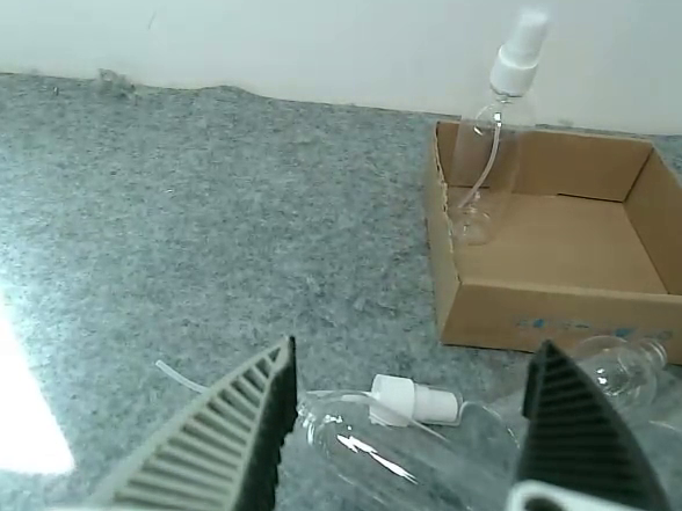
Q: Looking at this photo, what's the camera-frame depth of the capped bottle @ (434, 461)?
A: 242 millimeters
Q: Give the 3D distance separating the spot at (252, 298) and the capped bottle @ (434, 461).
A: 140 millimeters
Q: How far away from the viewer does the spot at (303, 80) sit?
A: 507 millimeters
